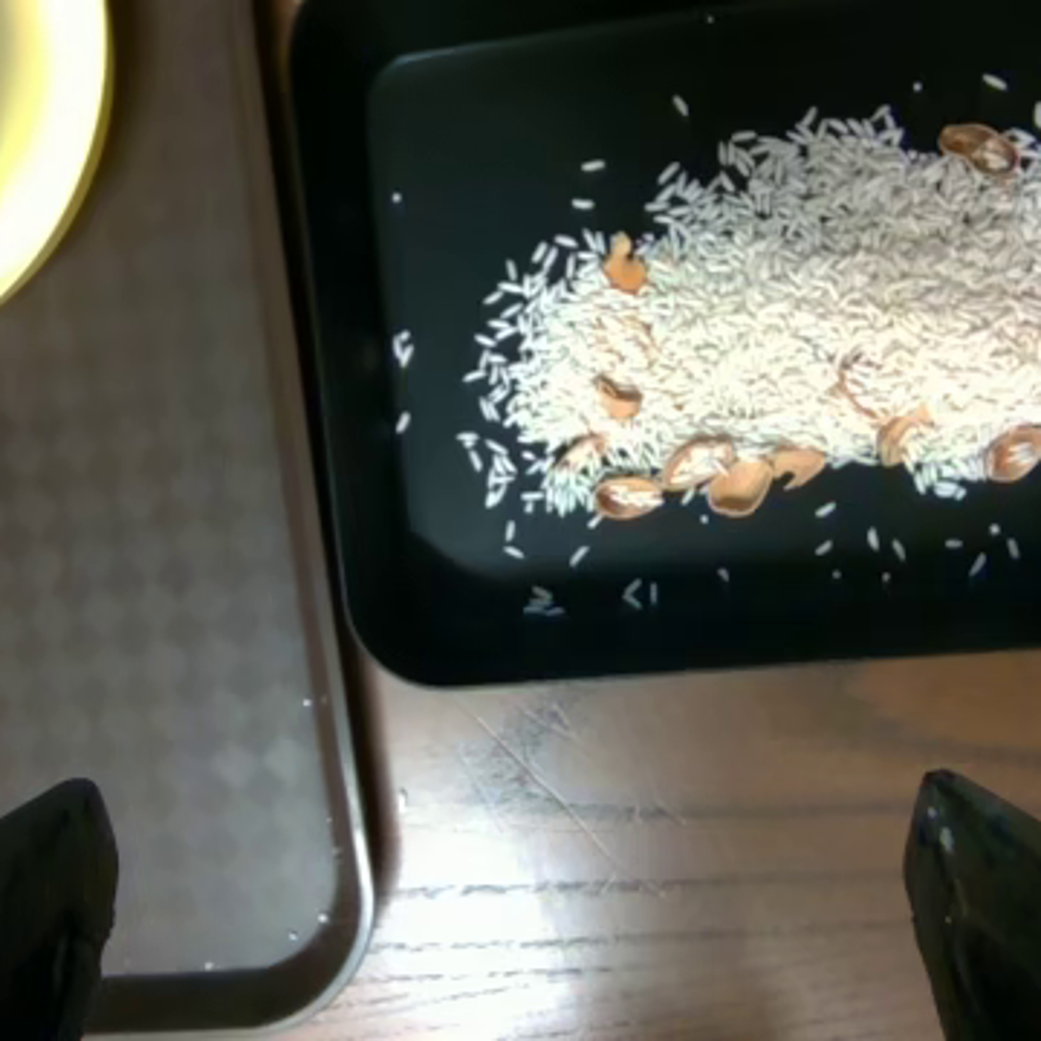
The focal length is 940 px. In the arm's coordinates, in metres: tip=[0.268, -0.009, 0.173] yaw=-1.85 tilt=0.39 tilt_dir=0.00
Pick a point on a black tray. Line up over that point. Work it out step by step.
Black tray: at (414, 626)
Where the gripper would land: (566, 602)
Offset right in the image ≈ -0.044 m
Offset up in the image ≈ -0.006 m
Image right, in the arm's axes = (cos(yaw), sin(yaw)) = (cos(-1.85), sin(-1.85)) = (-0.276, -0.961)
Image up, in the arm's axes = (-sin(yaw), cos(yaw)) = (0.961, -0.276)
Move = offset right * image right + offset up * image up = -0.044 * (-0.276, -0.961) + (-0.006) * (0.961, -0.276) = (0.006, 0.044) m
New position = tip + move = (0.268, -0.009) + (0.006, 0.044) = (0.274, 0.035) m
Distance to move = sqrt(0.006^2 + 0.044^2) = 0.044 m
Lined up to begin with (within 0.02 m)? 0.044 >= 0.02, so no
